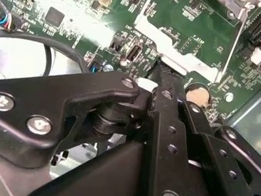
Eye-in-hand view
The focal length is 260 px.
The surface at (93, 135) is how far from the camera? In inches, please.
4.3
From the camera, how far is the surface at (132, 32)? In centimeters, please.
18.7
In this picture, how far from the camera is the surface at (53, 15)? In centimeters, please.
18.3
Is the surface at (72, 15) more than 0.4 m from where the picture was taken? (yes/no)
no
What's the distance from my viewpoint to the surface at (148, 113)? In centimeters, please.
11.2
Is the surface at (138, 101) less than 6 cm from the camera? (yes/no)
no
